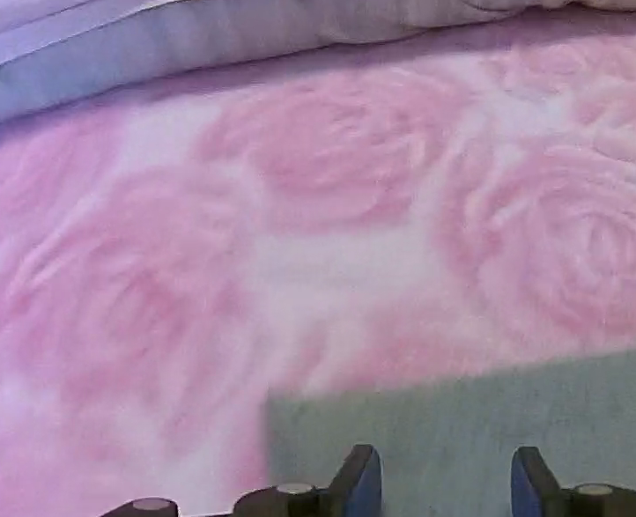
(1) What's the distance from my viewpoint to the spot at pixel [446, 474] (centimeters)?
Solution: about 17.8 centimeters
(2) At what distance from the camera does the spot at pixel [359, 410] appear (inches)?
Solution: about 7.8 inches
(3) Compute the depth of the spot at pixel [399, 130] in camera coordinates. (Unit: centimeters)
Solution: about 30.1 centimeters
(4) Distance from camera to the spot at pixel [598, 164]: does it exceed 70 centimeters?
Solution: no
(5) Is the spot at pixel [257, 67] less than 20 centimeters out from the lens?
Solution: no
